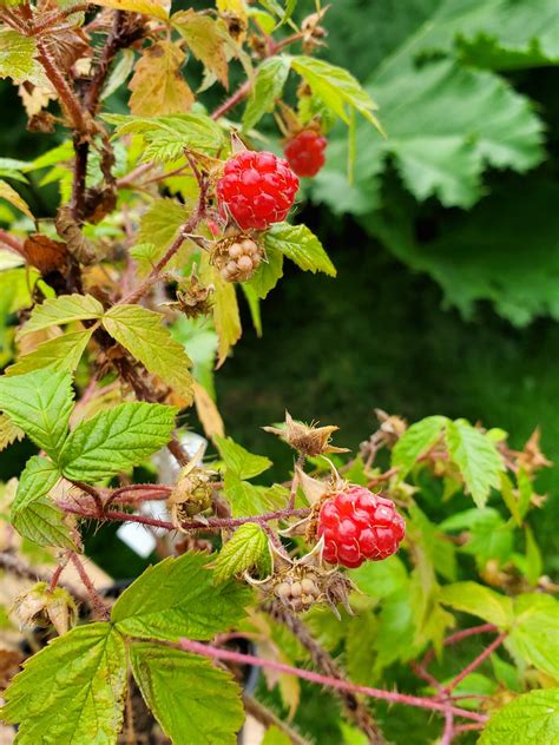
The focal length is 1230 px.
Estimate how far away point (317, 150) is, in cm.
38.1
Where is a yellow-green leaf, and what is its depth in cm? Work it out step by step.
Pixel: (151, 345)
Edge pixels: (113, 307), (192, 397)
Apparent size = √((192 - 113)² + (397 - 307)²) = 120 px
Physical size ≈ 3.0 cm
Depth = focal length × physical size / apparent size = 1230 × 3.0 / 120 = 30.8 cm
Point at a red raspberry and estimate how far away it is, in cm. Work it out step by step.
Pixel: (359, 527)
Edge pixels: (317, 529), (405, 525)
Apparent size = √((405 - 317)² + (529 - 525)²) = 88 px
Physical size ≈ 1.9 cm
Depth = focal length × physical size / apparent size = 1230 × 1.9 / 88 = 26.6 cm
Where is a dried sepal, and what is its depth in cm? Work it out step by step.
Pixel: (303, 581)
Edge pixels: (245, 573), (349, 591)
Apparent size = √((349 - 245)² + (591 - 573)²) = 106 px
Physical size ≈ 2.3 cm
Depth = focal length × physical size / apparent size = 1230 × 2.3 / 106 = 26.7 cm
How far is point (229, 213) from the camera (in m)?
0.28
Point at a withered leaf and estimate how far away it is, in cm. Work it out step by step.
Pixel: (159, 83)
Edge pixels: (156, 114), (165, 41)
Apparent size = √((165 - 156)² + (114 - 41)²) = 74 px
Physical size ≈ 2.1 cm
Depth = focal length × physical size / apparent size = 1230 × 2.1 / 74 = 34.9 cm
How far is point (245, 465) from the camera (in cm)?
31.7
